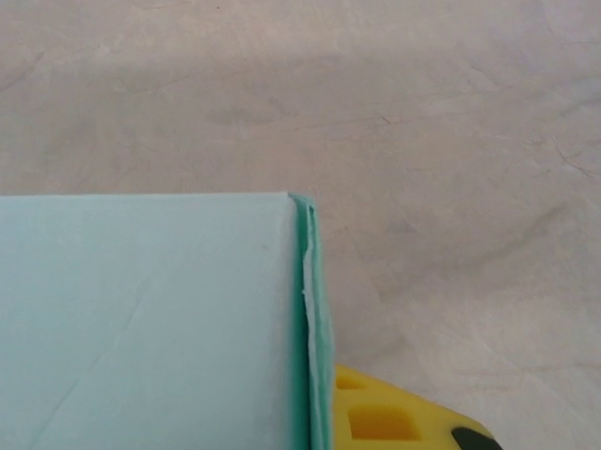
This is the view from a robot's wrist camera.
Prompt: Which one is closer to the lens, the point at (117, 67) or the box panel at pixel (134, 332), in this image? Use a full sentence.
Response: Depth-wise, of the point at (117, 67) and the box panel at pixel (134, 332), the nearer is the box panel at pixel (134, 332).

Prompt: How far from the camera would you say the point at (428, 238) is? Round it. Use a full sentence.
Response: From the lens, the point at (428, 238) is about 0.20 metres away.

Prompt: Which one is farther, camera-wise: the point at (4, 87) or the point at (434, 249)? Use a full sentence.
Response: Given the point at (4, 87) and the point at (434, 249), the farther one from the lens is the point at (4, 87).

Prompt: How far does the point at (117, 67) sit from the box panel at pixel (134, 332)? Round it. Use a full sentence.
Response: The box panel at pixel (134, 332) and the point at (117, 67) sit about 0.28 metres from each other.

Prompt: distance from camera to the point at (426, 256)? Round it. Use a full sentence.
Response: In this image, the depth of the point at (426, 256) is roughly 0.20 metres.

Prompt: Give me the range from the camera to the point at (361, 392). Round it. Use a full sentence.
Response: The distance from the camera to the point at (361, 392) is 0.07 metres.

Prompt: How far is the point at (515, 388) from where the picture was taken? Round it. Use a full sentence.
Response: In camera coordinates, the point at (515, 388) has a depth of 0.17 metres.

